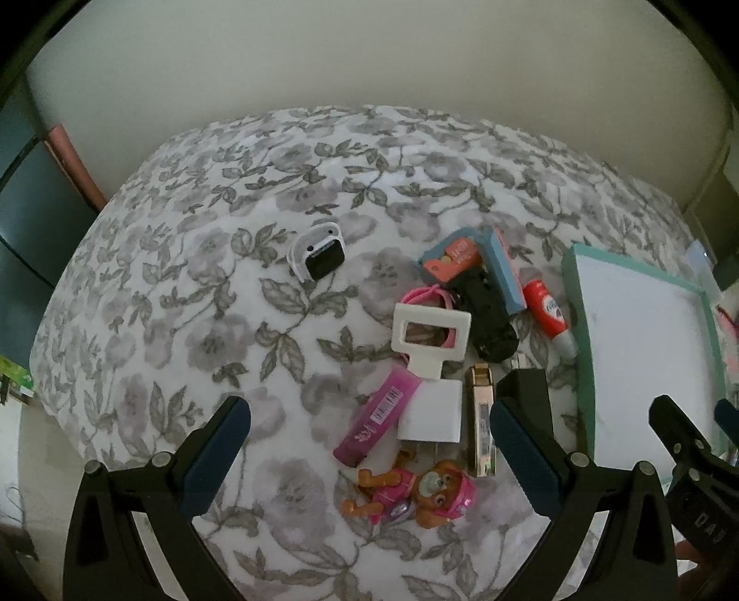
### Tell me the distance from the viewpoint to the white smartwatch located at (319,257). Measure in meters. Leave out the unit.
0.235

### Estimate the true distance between the gold-coloured lighter-like stick located at (480,421) and the spot at pixel (586,160). Measure in meters. Leave out the unit.
0.479

### How far is it from the white smartwatch located at (319,257) over to the floral-patterned bedspread located at (194,258)? Measure in meters. Leave out the unit.
0.171

### What's the range from the camera to the spot at pixel (408,88)? Measure in meters. Leave out the unit.
0.390

### Looking at this photo, what's the depth of the magenta rectangular tube located at (377,413)? Measure in meters. Leave out the unit.
0.173

### Which sits closer to the camera, the floral-patterned bedspread located at (194,258) or the gold-coloured lighter-like stick located at (480,421), in this frame?
gold-coloured lighter-like stick

